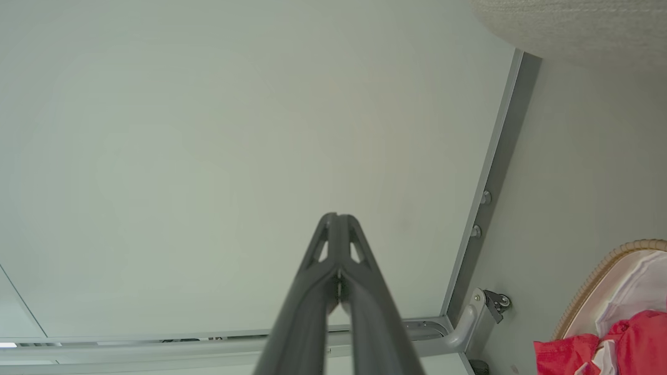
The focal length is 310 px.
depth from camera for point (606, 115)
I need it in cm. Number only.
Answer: 49.8
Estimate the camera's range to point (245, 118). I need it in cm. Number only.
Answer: 61.6
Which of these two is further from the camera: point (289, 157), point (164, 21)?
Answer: point (289, 157)
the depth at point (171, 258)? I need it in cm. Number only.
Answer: 73.3
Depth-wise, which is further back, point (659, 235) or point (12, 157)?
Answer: point (12, 157)
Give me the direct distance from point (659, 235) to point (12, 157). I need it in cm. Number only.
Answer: 112.4
